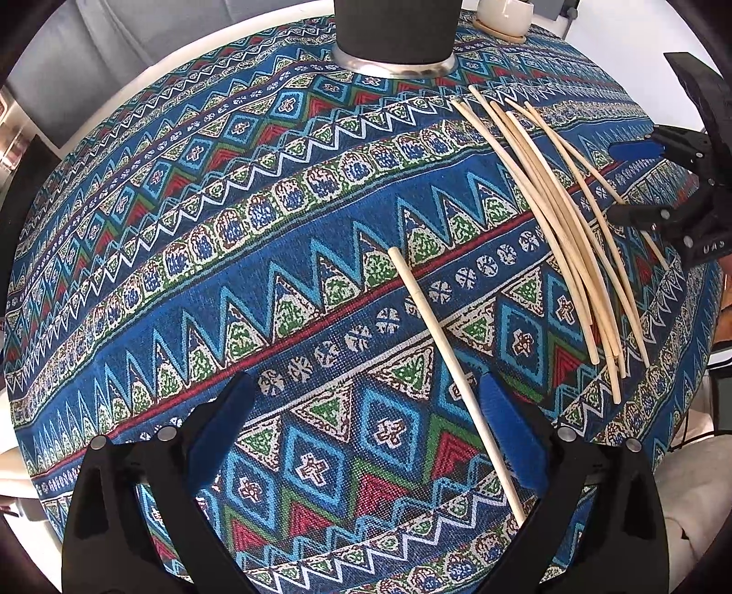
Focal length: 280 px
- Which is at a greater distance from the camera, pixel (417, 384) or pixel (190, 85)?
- pixel (190, 85)
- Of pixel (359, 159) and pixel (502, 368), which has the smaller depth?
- pixel (502, 368)
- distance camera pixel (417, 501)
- 10.0 centimetres
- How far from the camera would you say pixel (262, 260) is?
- 13.1 centimetres
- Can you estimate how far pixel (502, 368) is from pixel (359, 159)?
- 13.2 centimetres
